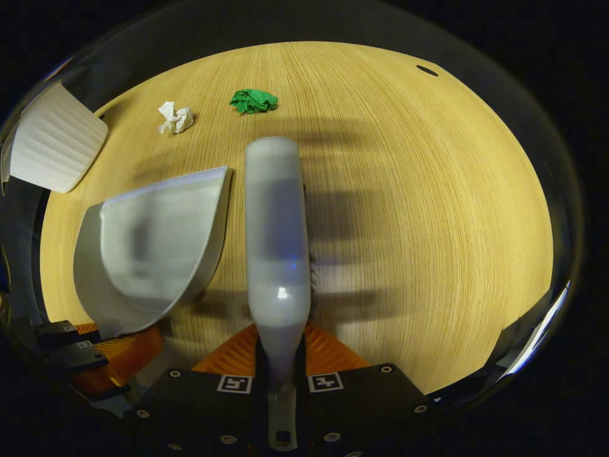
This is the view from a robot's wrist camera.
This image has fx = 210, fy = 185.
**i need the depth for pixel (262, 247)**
Maybe 0.104 m.

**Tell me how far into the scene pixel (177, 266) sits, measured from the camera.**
Close to 0.145 m.

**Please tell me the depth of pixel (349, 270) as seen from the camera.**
Its depth is about 0.145 m.

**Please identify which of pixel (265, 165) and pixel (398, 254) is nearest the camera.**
Pretty sure it's pixel (265, 165).

